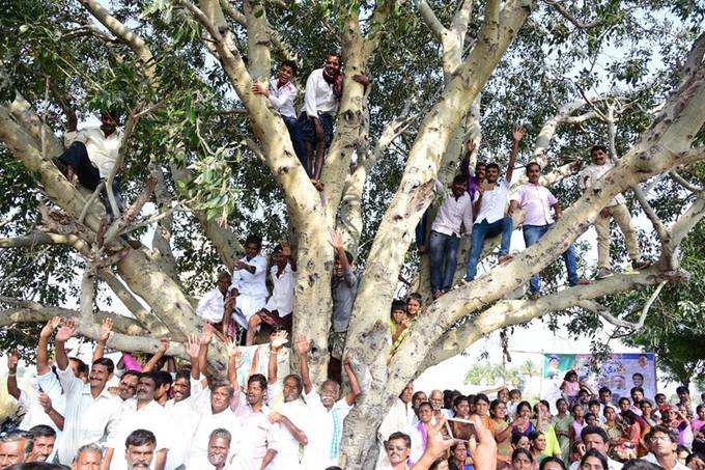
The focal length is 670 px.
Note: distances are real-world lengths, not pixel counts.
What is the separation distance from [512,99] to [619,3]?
2.53m

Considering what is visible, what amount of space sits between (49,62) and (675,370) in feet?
62.7

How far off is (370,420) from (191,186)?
2.40 metres

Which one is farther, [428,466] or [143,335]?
[143,335]

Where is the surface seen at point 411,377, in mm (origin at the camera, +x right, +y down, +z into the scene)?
(513, 1245, 5883)

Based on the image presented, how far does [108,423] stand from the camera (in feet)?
17.9

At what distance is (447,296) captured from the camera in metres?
6.10

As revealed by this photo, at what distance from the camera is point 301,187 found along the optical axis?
19.2ft

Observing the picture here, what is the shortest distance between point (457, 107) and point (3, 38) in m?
4.19

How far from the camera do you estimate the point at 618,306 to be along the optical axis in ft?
33.5

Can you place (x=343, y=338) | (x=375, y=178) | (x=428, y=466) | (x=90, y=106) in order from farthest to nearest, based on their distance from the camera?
1. (x=375, y=178)
2. (x=343, y=338)
3. (x=90, y=106)
4. (x=428, y=466)

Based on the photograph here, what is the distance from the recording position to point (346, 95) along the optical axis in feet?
22.0

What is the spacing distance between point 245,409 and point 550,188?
19.6ft

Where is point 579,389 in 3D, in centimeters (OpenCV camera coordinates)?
(284, 194, 841)

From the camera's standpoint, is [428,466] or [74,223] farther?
[74,223]

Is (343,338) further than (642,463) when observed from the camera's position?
Yes

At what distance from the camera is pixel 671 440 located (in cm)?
530

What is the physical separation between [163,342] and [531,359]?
47.5 feet

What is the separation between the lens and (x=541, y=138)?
8531mm

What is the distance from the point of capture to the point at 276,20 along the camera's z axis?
29.4 ft

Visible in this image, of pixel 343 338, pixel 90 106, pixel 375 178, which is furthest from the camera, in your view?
pixel 375 178

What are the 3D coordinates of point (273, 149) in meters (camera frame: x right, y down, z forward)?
(-0.68, -0.73, 5.79)

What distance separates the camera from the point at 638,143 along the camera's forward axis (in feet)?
19.2
